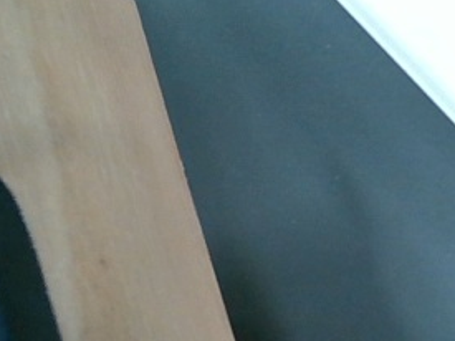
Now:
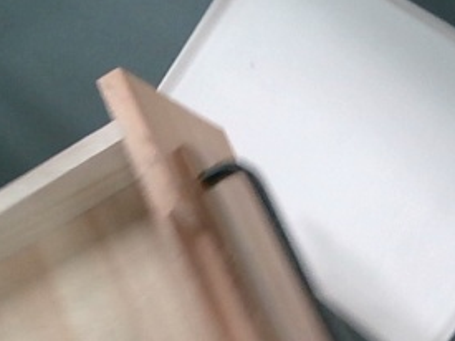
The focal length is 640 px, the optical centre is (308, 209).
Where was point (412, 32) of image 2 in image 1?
out of view
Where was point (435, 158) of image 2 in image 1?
out of view
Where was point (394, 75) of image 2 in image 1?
out of view
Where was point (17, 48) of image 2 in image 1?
out of view
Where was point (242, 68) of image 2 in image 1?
out of view
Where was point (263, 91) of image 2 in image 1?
out of view
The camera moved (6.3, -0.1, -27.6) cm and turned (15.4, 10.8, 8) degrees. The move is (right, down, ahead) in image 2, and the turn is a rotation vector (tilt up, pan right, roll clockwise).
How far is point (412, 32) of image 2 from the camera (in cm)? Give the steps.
Same point in image 1: out of view, so can't triangulate
Estimated depth ≈ 60.3 cm
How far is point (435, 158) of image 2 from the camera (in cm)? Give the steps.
Same point in image 1: out of view, so can't triangulate
Estimated depth ≈ 59.1 cm
